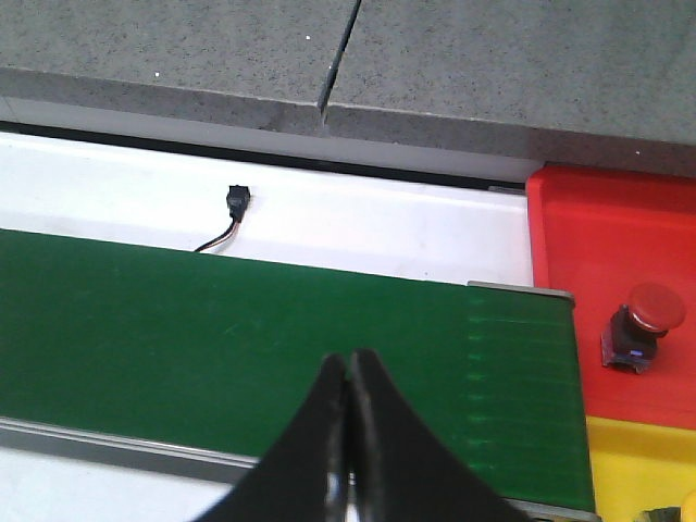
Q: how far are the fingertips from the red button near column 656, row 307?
333 mm

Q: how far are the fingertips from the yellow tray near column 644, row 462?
350 mm

